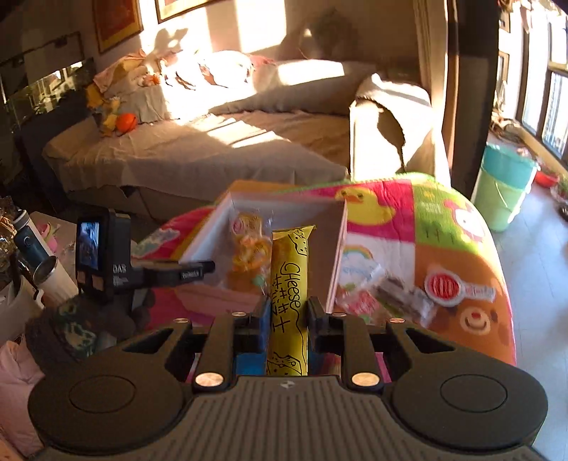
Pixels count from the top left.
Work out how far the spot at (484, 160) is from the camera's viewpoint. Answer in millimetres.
1016 millimetres

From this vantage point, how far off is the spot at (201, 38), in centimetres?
135 centimetres

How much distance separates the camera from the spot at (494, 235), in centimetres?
112 centimetres

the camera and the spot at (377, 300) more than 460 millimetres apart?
No

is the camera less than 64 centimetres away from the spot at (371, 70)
No

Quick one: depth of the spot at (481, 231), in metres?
0.41 metres

